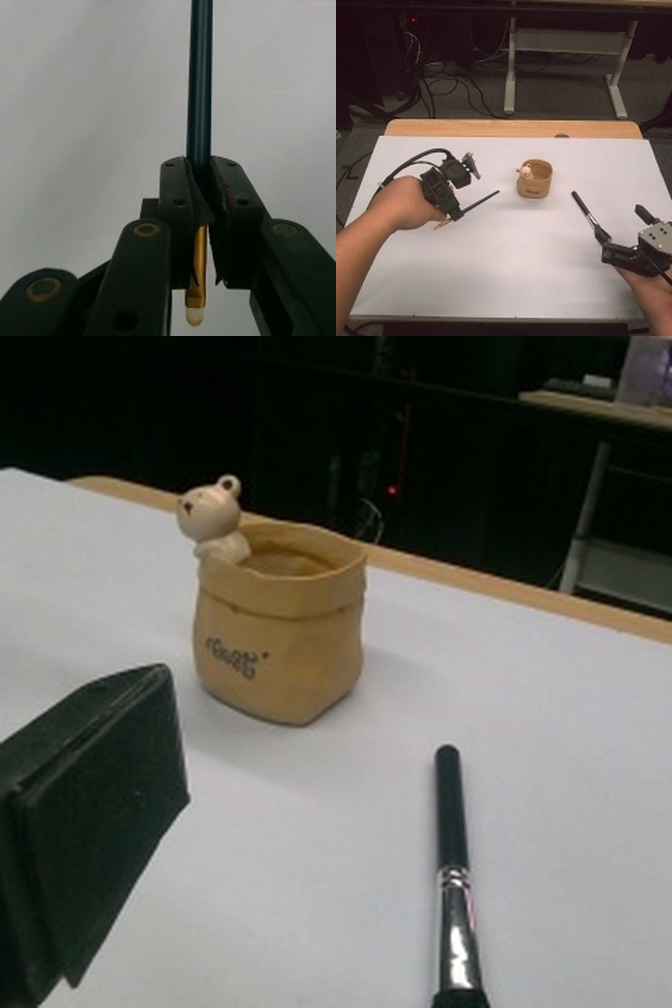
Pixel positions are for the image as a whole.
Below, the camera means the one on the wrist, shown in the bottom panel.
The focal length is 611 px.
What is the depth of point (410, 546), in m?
1.968
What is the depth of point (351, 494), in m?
1.931
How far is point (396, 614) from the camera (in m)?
0.413
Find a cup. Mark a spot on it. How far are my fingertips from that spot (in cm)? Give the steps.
Where the fingertips would meet: at (472, 706), depth ≈ 11.2 cm
Cup: at (278, 625), depth ≈ 26.3 cm
Forward = object depth − fingertip depth = 26.3 − 11.2 = 15.1 cm
Right of the fingertips ≈ -7.2 cm
Down from the fingertips ≈ -2.6 cm
Total distance = √(forward² + right² + down²) = √(15.1² + (-7.2)² + (-2.6)²) = 16.9 cm
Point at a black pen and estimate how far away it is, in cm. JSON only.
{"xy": [449, 853], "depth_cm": 21.9}
